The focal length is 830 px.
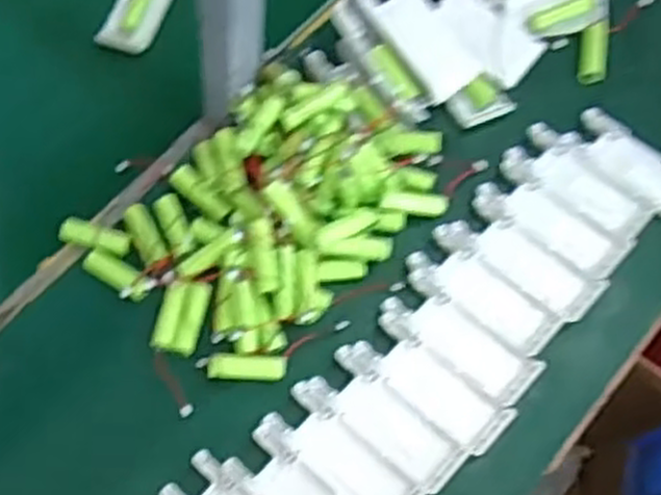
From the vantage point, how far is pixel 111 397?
53.1 centimetres

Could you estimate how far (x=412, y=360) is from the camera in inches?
22.32

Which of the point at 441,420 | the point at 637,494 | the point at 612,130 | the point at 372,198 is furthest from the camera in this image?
the point at 637,494

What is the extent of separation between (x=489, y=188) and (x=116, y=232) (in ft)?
0.898

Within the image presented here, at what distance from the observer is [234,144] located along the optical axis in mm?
596

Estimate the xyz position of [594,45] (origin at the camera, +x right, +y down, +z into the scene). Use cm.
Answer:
(20.5, -15.7, 71.1)

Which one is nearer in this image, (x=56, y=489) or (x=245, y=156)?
(x=56, y=489)

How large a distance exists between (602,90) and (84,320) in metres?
0.436

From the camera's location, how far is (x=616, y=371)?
23.16 inches

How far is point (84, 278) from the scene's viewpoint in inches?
22.60

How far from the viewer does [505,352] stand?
577 mm

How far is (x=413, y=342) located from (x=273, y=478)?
0.134 m

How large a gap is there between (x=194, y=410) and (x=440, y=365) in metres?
0.168

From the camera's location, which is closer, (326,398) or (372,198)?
(326,398)

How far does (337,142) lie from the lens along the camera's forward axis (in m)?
0.595

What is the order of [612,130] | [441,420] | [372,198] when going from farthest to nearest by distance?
1. [612,130]
2. [372,198]
3. [441,420]

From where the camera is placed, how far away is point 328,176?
0.597 meters

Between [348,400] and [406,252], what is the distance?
0.121m

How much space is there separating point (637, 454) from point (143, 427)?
20.52 inches

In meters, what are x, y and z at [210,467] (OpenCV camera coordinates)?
(-0.077, 0.141, 0.517)

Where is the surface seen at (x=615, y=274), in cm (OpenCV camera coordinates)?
(19.5, 2.0, 61.0)

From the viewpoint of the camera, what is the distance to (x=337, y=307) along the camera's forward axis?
57.9 cm

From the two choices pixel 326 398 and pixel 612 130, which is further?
pixel 612 130
